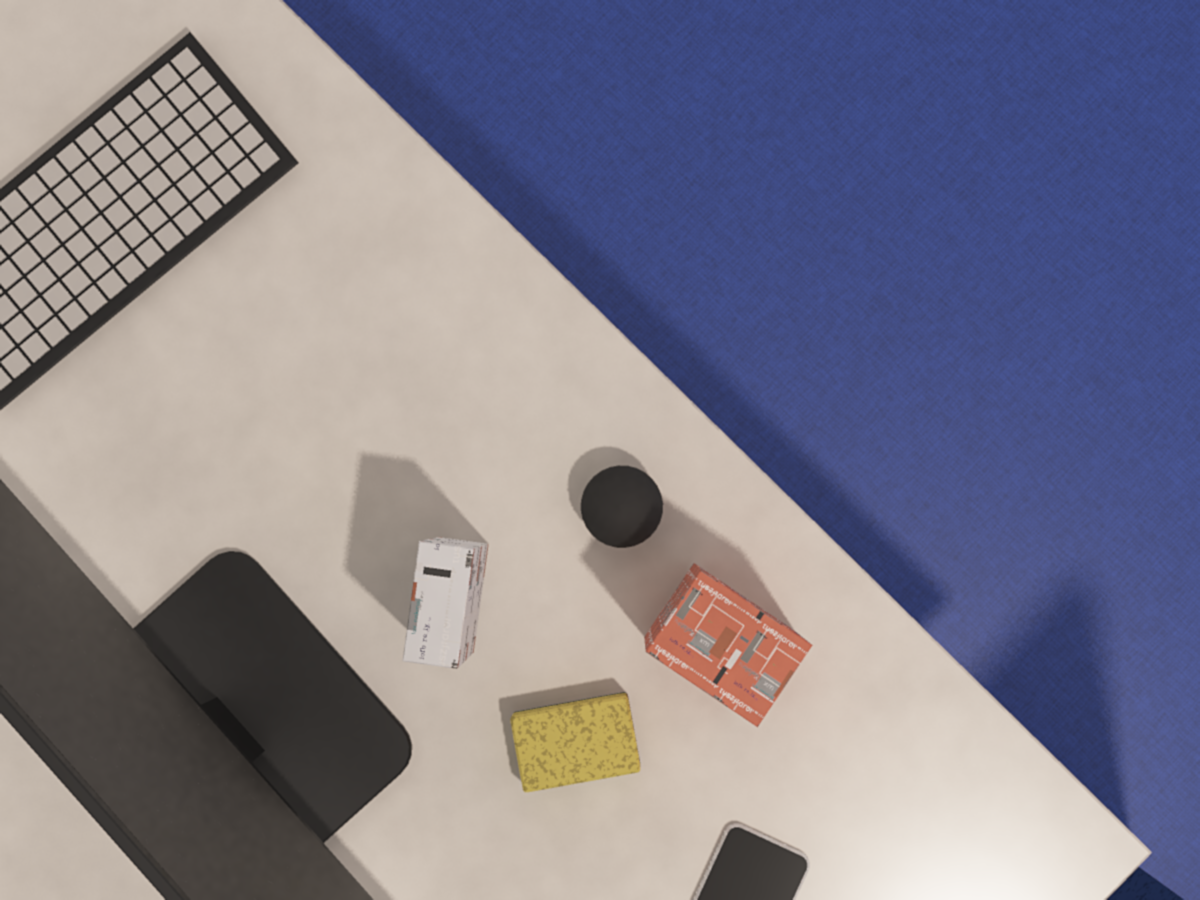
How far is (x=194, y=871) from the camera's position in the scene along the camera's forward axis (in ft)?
4.160

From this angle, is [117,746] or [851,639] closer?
[117,746]

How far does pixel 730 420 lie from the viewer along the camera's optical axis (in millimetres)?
2390

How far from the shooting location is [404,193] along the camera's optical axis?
172.1 cm

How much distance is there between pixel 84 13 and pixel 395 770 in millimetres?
632

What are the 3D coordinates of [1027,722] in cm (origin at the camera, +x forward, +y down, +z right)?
(237.9, 29.1, 45.6)

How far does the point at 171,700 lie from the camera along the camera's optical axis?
1526mm

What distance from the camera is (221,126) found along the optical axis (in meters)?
1.710

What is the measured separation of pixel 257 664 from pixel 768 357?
858mm

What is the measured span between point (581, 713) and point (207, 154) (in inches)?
20.21

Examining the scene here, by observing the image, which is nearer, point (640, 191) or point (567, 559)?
point (567, 559)

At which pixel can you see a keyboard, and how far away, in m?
[124, 205], 1.707 m

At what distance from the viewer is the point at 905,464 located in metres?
2.387

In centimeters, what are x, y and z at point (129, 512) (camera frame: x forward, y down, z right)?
(171.8, 4.8, -36.2)

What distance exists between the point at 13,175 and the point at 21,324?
0.119m

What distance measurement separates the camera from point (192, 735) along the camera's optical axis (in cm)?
150.2

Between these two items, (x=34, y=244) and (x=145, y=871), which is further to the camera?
(x=34, y=244)

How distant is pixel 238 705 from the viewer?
1704mm
